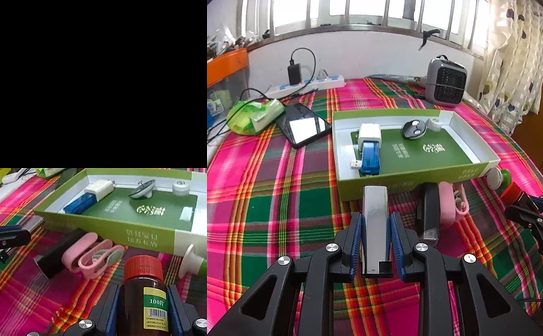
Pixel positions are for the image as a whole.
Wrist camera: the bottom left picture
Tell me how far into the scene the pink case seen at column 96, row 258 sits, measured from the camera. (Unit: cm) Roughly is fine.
The camera sees the pink case seen at column 96, row 258 at a depth of 18 cm.
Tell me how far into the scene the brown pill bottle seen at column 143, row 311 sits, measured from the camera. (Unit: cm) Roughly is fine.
The camera sees the brown pill bottle seen at column 143, row 311 at a depth of 9 cm.
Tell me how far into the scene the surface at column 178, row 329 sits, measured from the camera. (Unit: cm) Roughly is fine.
The camera sees the surface at column 178, row 329 at a depth of 7 cm.
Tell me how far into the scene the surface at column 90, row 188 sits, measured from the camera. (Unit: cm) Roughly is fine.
The camera sees the surface at column 90, row 188 at a depth of 28 cm.
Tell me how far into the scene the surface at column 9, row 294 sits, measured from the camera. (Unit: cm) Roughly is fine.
The camera sees the surface at column 9, row 294 at a depth of 20 cm.
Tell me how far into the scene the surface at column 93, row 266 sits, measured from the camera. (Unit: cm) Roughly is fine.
The camera sees the surface at column 93, row 266 at a depth of 17 cm.
